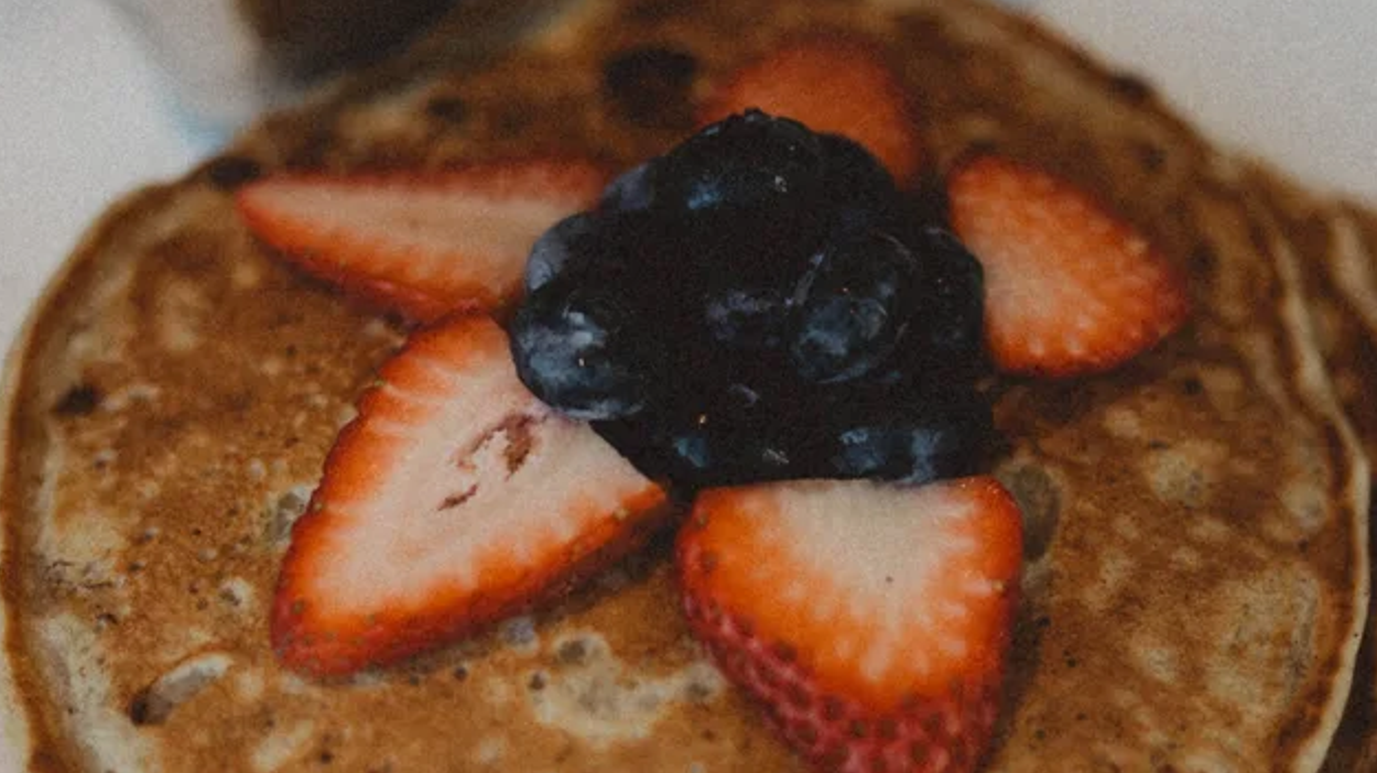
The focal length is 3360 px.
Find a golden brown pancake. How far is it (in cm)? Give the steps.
Position in the image: (609, 692)
Endpoints: (3, 624), (1360, 514)
Apparent span = √((1360 - 3)² + (624 - 514)²) = 1361 px
True span ≈ 14.0 cm
Depth = focal length × true span / apparent span = 3360 × 14.0 / 1361 = 34.6 cm
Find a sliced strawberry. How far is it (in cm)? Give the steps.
Position in the image: (450, 507)
Endpoints: (274, 639), (569, 419)
Apparent span = √((569 - 274)² + (639 - 419)²) = 368 px
True span ≈ 3.8 cm
Depth = focal length × true span / apparent span = 3360 × 3.8 / 368 = 34.7 cm
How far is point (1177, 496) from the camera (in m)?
0.36
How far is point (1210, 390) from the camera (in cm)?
37.2
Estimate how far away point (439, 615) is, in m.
0.34
